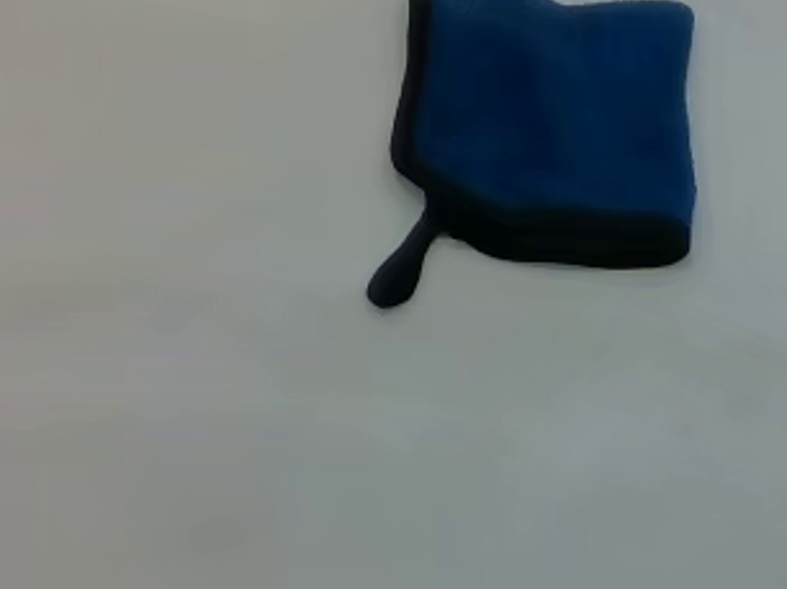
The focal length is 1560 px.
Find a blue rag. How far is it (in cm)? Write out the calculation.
Pixel: (551, 122)
Endpoints: (391, 146), (689, 154)
Size in pixels = √((689 - 391)² + (154 - 146)²) = 298 px
True size ≈ 11.1 cm
Distance from the camera = focal length × true size / size in pixels = 1560 × 11.1 / 298 = 58.1 cm
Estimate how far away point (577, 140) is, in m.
0.58
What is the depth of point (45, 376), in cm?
54.4
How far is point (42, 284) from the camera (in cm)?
56.2
